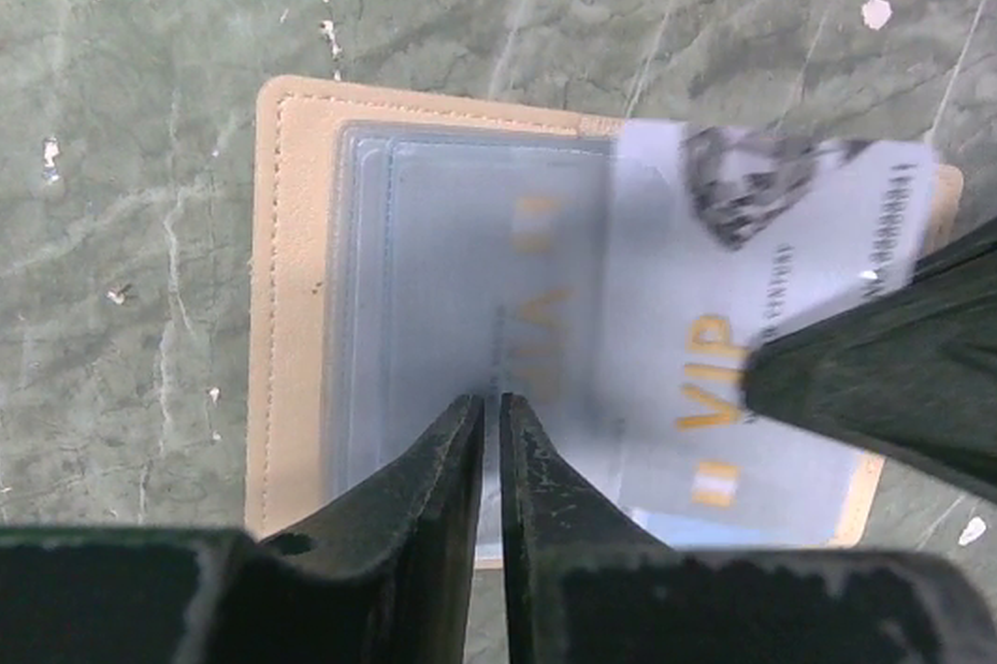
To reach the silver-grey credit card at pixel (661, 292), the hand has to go right.
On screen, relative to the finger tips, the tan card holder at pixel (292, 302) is higher.
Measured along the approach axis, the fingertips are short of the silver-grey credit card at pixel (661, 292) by 2.1 cm.
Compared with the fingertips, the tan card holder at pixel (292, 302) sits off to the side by 4.5 cm to the left.
